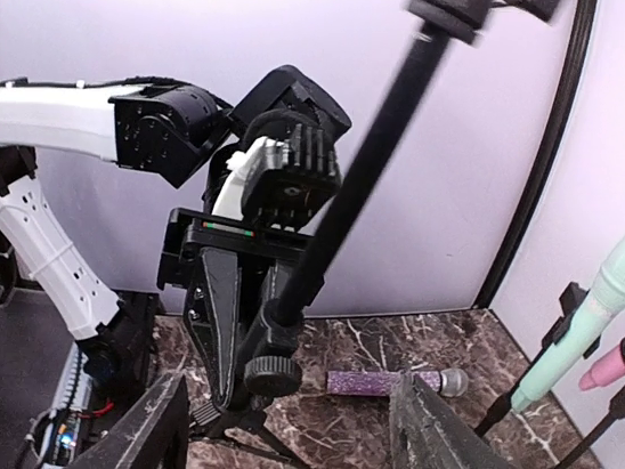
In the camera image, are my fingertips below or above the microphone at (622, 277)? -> below
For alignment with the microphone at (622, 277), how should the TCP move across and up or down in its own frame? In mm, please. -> right: 268 millimetres / down: 71 millimetres
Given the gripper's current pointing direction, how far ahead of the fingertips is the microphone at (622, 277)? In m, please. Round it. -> 0.12 metres
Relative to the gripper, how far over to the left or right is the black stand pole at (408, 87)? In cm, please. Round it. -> right: 3 centimetres
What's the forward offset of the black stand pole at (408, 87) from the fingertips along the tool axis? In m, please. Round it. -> 0.03 metres
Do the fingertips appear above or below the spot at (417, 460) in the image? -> above
